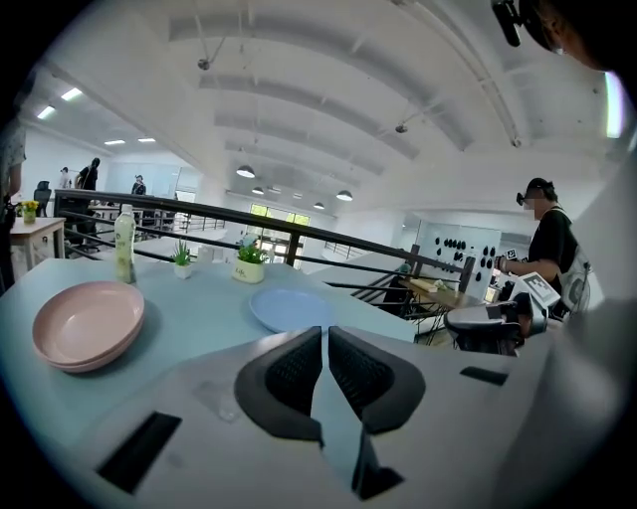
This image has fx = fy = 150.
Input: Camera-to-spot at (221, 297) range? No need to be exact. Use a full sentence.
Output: From the viewpoint of this photo, the spot at (221, 297) is 0.4 metres away.
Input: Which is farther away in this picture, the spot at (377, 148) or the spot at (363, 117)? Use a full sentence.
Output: Of the spot at (377, 148) and the spot at (363, 117), the one sitting further away is the spot at (377, 148).
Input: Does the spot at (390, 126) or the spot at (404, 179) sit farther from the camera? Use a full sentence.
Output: Given the spot at (390, 126) and the spot at (404, 179), the farther one from the lens is the spot at (404, 179).
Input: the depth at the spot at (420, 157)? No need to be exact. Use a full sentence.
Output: The z-distance from the camera to the spot at (420, 157) is 3.0 metres.
